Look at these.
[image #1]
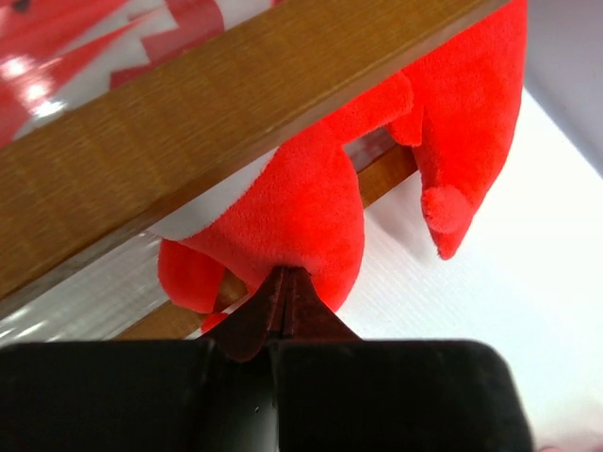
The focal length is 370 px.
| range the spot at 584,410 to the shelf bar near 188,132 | 352 millimeters |
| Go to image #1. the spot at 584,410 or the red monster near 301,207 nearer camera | the red monster near 301,207 |
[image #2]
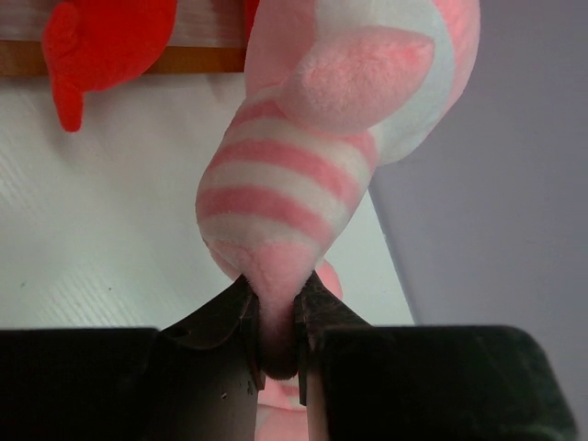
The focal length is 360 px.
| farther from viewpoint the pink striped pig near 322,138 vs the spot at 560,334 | the spot at 560,334 |
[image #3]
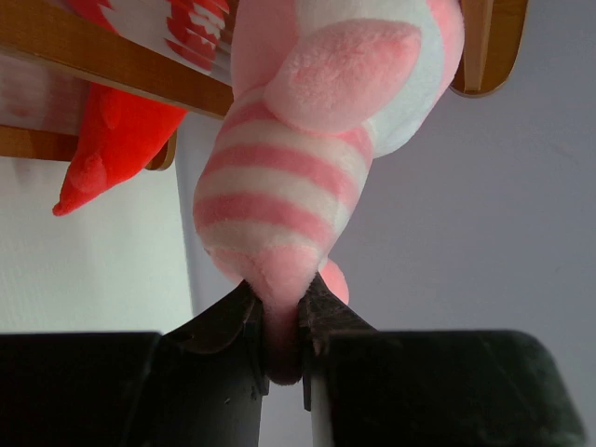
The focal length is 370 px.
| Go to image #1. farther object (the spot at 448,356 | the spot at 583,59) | the spot at 583,59 |
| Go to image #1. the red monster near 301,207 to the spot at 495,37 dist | 119 millimeters |
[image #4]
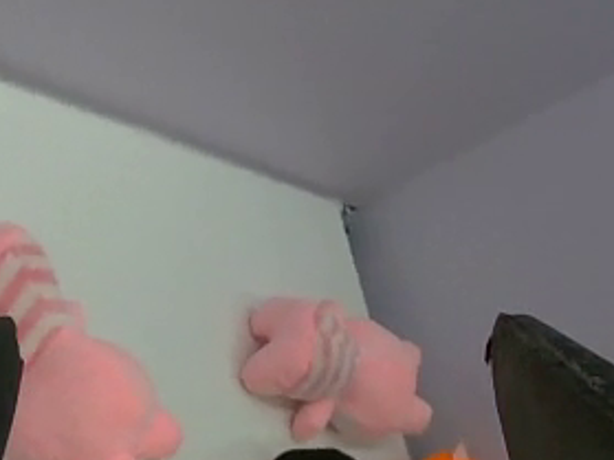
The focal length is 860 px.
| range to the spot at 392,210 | 1048 millimeters |
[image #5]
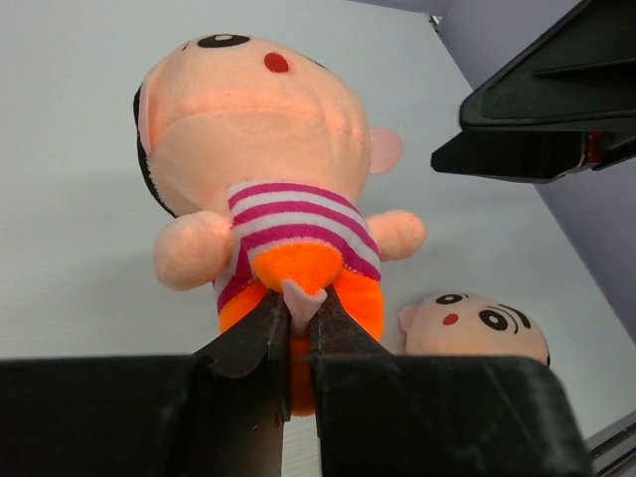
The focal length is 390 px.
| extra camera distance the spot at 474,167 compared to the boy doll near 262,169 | 119 millimeters |
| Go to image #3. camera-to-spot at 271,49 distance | 123 millimeters |
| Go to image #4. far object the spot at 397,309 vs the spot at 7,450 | the spot at 397,309 |
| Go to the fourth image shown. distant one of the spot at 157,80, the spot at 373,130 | the spot at 373,130 |
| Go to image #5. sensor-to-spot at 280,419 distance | 90 millimeters |
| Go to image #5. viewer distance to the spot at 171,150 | 145 millimeters |
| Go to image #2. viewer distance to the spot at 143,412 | 38 millimeters |
